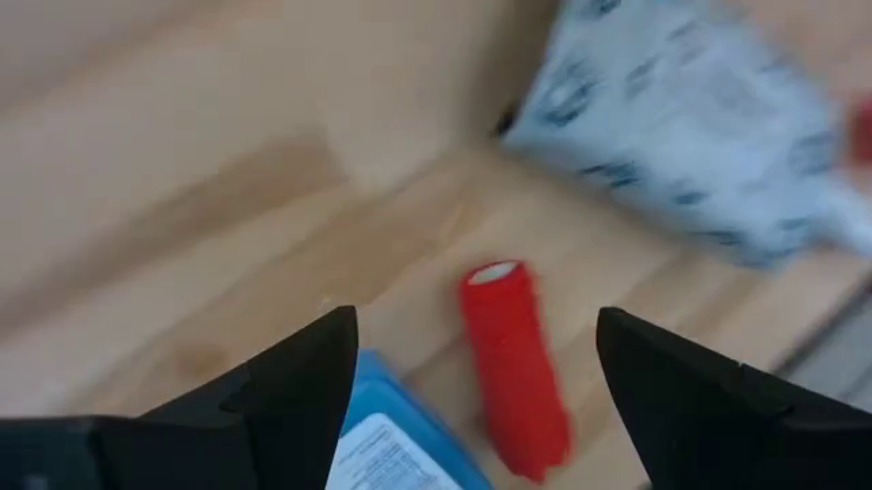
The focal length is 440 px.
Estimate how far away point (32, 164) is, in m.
0.163
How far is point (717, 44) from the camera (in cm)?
21.3
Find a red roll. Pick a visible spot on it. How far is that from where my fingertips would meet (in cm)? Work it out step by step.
Where the fingertips would meet: pixel (480, 326), depth ≈ 11.0 cm
Red roll: pixel (527, 419), depth ≈ 23.9 cm
Ahead = object depth - fingertip depth = 23.9 - 11.0 = 12.9 cm
Right of the fingertips ≈ 3.8 cm
Down from the fingertips ≈ 7.4 cm
Distance = sqrt(ahead^2 + right^2 + down^2) = sqrt(12.9^2 + 3.8^2 + 7.4^2) = 15.3 cm
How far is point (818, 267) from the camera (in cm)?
34.2
